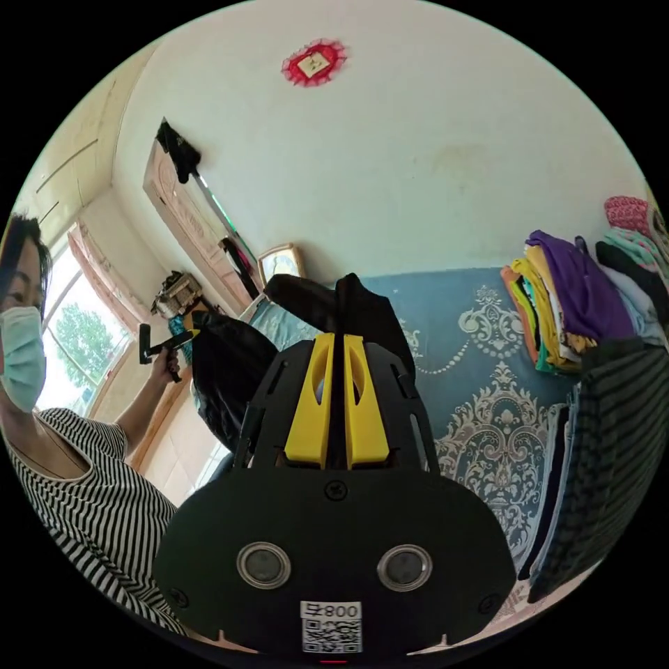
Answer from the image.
<question>From this vantage point, how far off is pixel (171, 395), in m? Number only.</question>
<answer>2.39</answer>
<question>I need to know which is nearer the camera, pixel (437, 293) or pixel (375, 444).</question>
<answer>pixel (375, 444)</answer>
<question>Would you say pixel (493, 378) lies more than 0.8 metres from where the camera is? (Y/N)</question>
<answer>N</answer>
<question>From the camera's point of view, is pixel (309, 427) or pixel (306, 350) farther away?</question>
<answer>pixel (306, 350)</answer>
<question>Pixel (454, 230) — depth, in m? Number only.</question>
<answer>0.56</answer>
